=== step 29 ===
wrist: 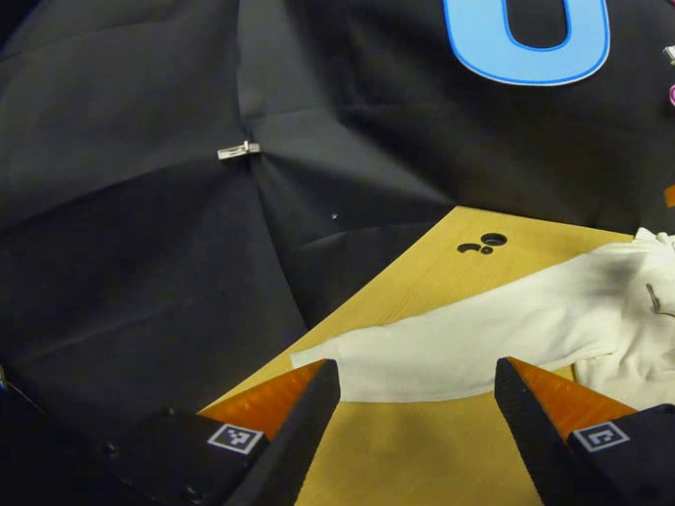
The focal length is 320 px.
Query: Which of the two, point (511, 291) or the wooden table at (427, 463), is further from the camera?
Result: Of point (511, 291) and the wooden table at (427, 463), the more distant from the viewpoint is point (511, 291).
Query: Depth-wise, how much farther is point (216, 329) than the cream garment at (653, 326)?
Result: Seen from the camera, point (216, 329) lies further off than the cream garment at (653, 326) by about 17.1 in.
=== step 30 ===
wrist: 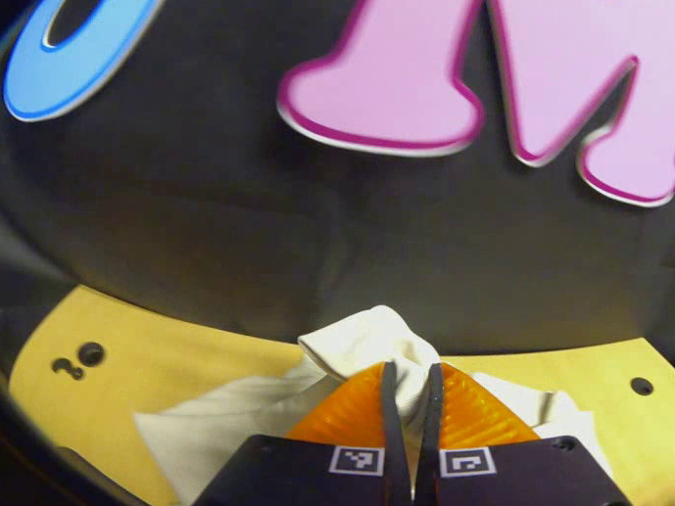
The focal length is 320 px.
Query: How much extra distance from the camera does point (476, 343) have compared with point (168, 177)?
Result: Point (476, 343) sits deeper in the scene than point (168, 177), by 5.6 in.
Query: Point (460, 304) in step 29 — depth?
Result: Point (460, 304) in step 29 has a depth from the camera of 16.7 in.
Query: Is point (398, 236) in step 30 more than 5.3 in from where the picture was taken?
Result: yes
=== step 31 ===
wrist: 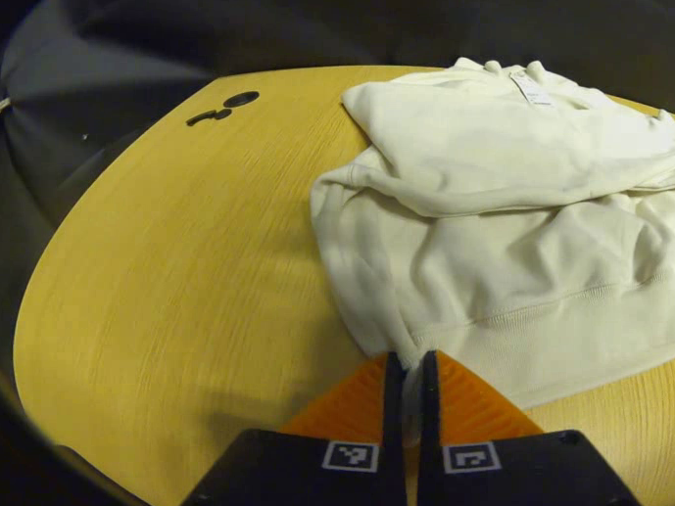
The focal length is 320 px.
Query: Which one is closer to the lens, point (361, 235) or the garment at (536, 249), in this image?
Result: Looking at point (361, 235) and the garment at (536, 249), the camera sits closer to the garment at (536, 249).
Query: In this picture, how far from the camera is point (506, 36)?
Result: In this image, the depth of point (506, 36) is roughly 11.1 in.
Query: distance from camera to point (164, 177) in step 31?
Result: Point (164, 177) in step 31 appears at a camera distance of 11.7 in.
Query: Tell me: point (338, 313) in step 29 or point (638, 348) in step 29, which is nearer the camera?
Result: Comparing point (338, 313) in step 29 and point (638, 348) in step 29, the smaller distance from the camera belongs to point (638, 348) in step 29.
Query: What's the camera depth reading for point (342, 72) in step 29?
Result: Point (342, 72) in step 29 has a depth from the camera of 23.3 in.
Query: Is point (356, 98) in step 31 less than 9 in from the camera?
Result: no
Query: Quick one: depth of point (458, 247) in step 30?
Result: Point (458, 247) in step 30 has a depth from the camera of 9.4 in.
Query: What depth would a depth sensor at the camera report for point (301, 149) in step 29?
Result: The range from the camera to point (301, 149) in step 29 is 27.0 in.
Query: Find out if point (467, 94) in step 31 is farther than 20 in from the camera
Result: no
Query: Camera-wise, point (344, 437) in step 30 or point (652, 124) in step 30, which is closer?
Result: Looking at point (344, 437) in step 30 and point (652, 124) in step 30, the camera sits closer to point (344, 437) in step 30.
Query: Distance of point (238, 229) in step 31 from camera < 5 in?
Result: no
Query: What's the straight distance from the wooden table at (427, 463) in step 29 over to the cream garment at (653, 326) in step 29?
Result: Straight-line distance, the wooden table at (427, 463) in step 29 to the cream garment at (653, 326) in step 29: 13.9 in.
